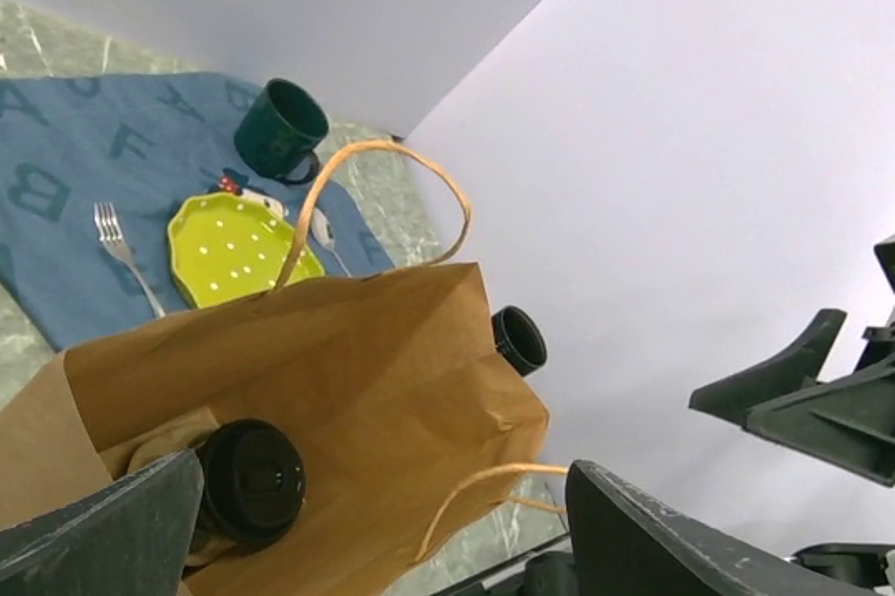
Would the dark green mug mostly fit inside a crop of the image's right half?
No.
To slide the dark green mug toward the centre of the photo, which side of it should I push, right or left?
Left.
